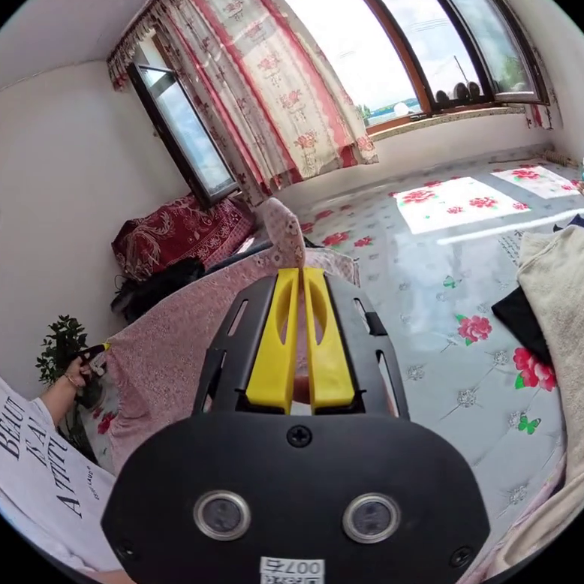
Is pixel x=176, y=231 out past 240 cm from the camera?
No.
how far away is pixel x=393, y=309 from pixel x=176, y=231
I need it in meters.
1.380
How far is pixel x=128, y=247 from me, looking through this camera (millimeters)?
1120
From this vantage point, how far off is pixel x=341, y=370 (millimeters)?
68
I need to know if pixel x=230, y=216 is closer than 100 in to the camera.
Yes.
